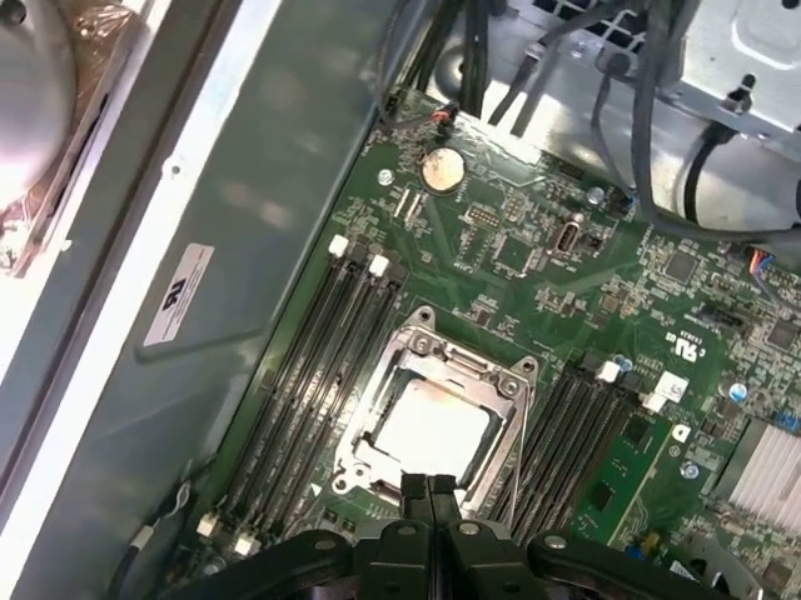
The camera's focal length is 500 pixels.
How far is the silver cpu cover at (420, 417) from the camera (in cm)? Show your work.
True span ≈ 7.6 cm
Edge pixels: (364, 390), (504, 459)
Span in the image = sqrt((504 - 364)^2 + (459 - 390)^2) = 156 px
Depth = focal length * true span / span in the image = 500 * 7.6 / 156 = 24.4 cm
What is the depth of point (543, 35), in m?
0.25
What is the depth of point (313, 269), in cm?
24.4
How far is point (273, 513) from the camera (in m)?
0.25
